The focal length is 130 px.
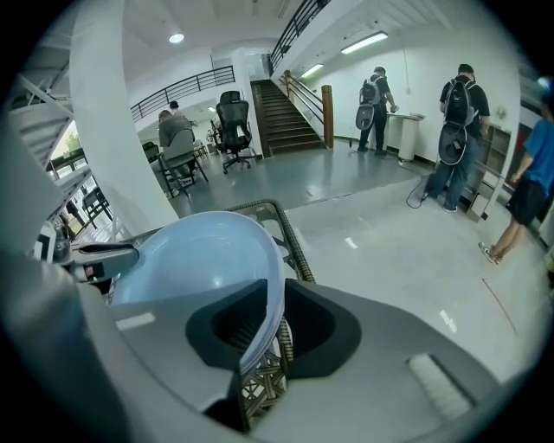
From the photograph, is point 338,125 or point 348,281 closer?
point 348,281

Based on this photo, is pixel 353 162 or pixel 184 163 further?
pixel 353 162

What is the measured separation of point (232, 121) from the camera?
1.541m

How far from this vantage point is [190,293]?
0.124m

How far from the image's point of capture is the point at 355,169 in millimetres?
1438

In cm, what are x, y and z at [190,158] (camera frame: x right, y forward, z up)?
(-115.5, 145.4, 75.3)

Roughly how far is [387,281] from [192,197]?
1.928 metres

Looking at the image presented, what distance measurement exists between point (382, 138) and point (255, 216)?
2933 mm

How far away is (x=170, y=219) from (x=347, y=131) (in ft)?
14.462

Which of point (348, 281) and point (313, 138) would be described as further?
point (313, 138)

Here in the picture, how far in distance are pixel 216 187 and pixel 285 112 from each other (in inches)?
114.71

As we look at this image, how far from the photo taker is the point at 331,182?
1239mm

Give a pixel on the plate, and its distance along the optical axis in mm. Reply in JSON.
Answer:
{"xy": [200, 259], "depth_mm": 143}

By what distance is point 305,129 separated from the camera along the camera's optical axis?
8.778ft

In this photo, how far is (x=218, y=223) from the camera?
5.86 inches

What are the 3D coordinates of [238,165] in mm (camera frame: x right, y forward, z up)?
(-703, 2165, 884)

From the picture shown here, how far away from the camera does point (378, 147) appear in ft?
6.521

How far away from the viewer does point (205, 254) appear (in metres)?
0.145
